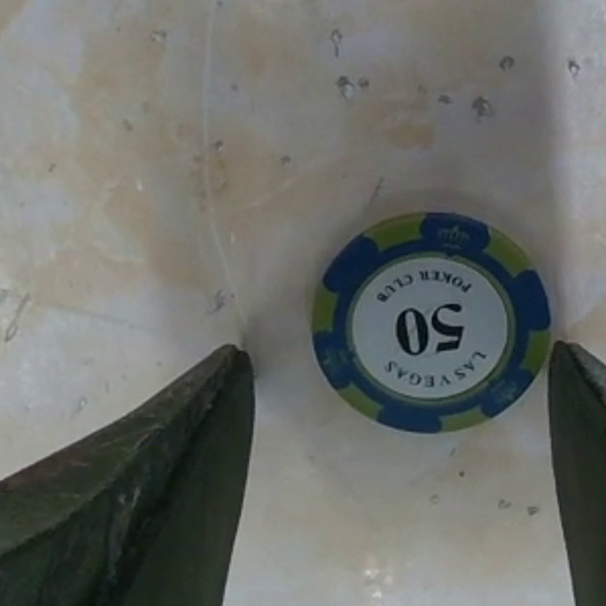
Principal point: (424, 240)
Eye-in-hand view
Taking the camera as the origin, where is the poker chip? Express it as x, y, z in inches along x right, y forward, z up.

(0.1, 5.7, -0.4)

